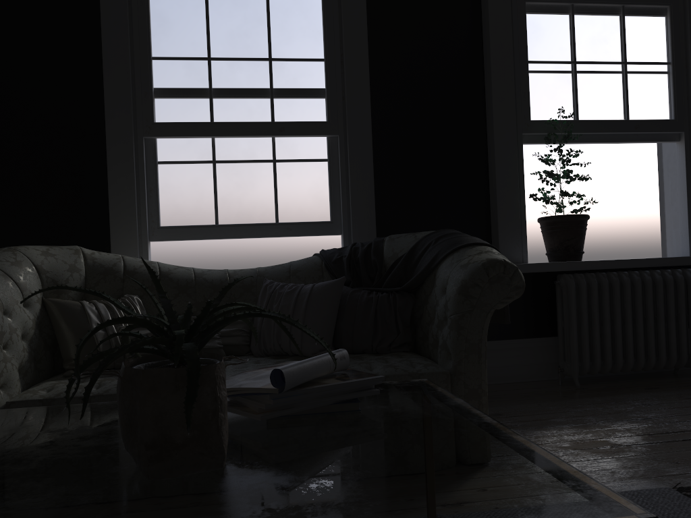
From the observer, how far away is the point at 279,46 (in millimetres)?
4297

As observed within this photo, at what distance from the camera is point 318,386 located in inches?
55.7

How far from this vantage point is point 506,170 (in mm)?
4490

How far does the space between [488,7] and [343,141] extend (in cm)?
150

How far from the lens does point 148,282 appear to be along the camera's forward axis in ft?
11.7

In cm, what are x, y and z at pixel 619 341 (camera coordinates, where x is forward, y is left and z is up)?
(435, -200, -51)

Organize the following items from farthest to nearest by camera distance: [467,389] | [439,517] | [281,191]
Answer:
[281,191]
[467,389]
[439,517]

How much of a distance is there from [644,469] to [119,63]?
3.92 metres

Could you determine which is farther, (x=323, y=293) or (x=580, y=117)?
(x=580, y=117)

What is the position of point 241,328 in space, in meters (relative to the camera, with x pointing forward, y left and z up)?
(3.46, 0.60, -0.34)

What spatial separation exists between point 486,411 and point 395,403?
1449 millimetres

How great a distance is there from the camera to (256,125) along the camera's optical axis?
4.24 meters

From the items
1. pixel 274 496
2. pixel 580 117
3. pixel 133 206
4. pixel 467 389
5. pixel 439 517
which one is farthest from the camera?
pixel 580 117

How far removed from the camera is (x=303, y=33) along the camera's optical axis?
14.2 feet

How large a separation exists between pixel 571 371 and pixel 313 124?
2.58 meters

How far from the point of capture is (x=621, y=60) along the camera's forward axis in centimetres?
470

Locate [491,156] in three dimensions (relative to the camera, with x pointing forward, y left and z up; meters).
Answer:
(4.54, -1.11, 0.87)

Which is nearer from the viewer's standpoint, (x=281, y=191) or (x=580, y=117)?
(x=281, y=191)

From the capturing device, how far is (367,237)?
4326mm

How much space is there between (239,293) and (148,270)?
103 inches

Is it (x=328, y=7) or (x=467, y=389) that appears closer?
(x=467, y=389)

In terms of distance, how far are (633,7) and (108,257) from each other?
4.35m

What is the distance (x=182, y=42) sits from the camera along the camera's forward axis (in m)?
4.20
